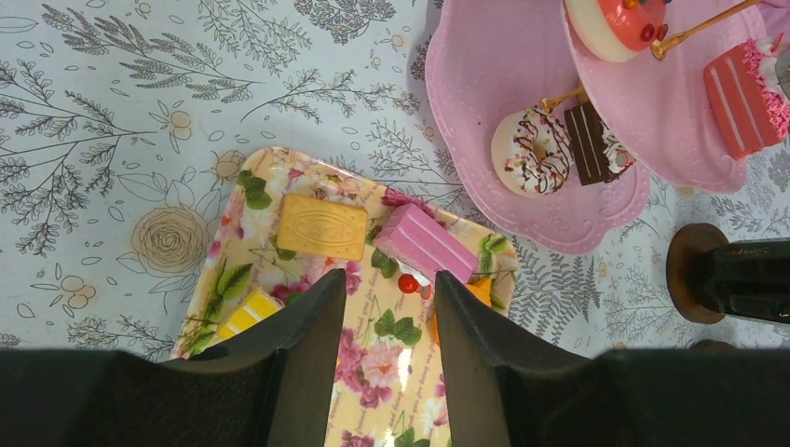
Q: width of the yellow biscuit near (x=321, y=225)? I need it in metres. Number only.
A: 0.034
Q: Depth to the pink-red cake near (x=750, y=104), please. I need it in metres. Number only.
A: 0.260
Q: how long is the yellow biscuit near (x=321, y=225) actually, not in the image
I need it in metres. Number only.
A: 0.054
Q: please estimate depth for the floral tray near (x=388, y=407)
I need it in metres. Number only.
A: 0.272
